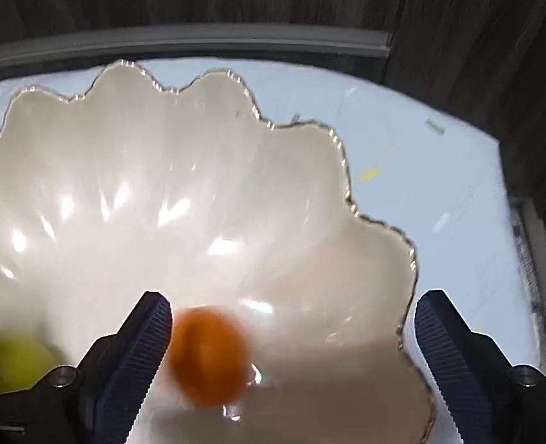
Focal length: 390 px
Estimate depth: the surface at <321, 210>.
179 mm
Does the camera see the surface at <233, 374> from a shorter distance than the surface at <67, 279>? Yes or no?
Yes
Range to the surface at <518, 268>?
204 mm
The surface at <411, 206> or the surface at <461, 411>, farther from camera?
The surface at <411, 206>
